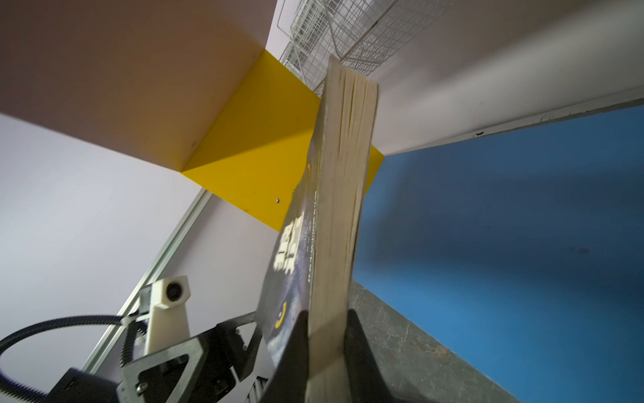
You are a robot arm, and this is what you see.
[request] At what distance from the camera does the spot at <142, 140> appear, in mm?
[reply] 145
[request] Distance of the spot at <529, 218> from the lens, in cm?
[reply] 17.5
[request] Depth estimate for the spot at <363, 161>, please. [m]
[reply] 0.086
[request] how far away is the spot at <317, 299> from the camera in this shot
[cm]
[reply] 8.0
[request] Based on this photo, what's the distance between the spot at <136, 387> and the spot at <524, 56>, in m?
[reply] 0.590
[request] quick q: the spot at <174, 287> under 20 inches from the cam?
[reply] Yes
